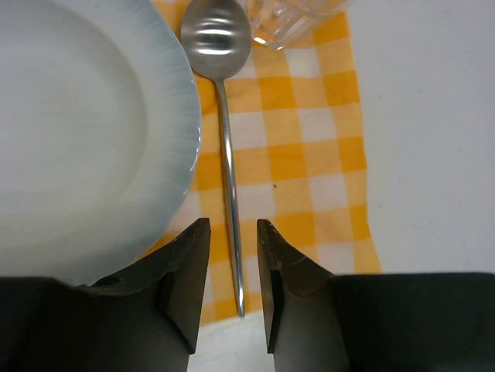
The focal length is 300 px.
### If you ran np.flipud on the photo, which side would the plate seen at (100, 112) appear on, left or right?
left

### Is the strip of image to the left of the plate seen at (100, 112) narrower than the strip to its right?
yes

